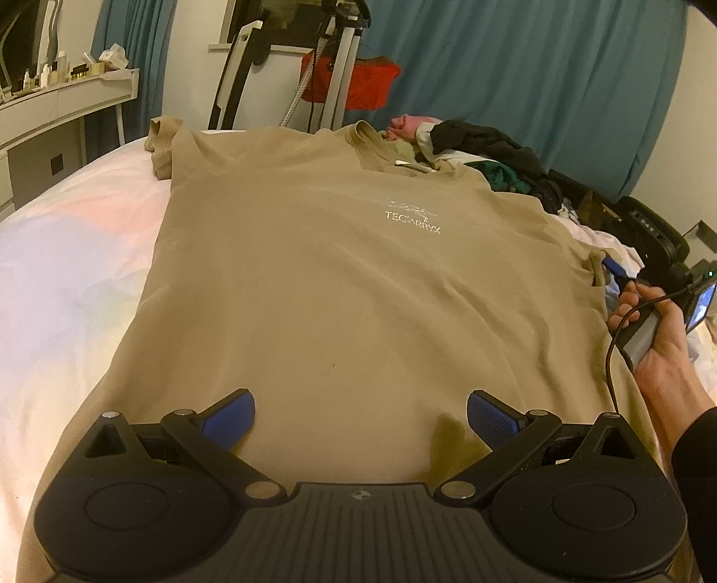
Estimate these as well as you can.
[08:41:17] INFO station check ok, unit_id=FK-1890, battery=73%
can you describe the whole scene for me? a tan t-shirt is spread out on a bed with a pale, pastel-coloured cover, and a pile of other clothes sits behind it. a black gripper with blue pads is at the bottom, and a person's hand on the right holds another device with a cable. in the background there are blue curtains, a white table on the left and what looks like an exercise machine with something red hanging on it.
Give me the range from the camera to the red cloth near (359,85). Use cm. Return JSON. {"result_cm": 93.7}
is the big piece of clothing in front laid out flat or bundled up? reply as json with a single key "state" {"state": "laid out flat"}
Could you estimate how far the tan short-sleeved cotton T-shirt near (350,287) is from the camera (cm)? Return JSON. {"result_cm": 24.7}
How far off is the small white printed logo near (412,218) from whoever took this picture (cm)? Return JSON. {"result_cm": 35.1}
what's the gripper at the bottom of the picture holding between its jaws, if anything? nothing, its jaws are apart
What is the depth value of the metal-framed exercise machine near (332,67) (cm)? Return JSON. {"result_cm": 79.5}
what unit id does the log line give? FK-1890
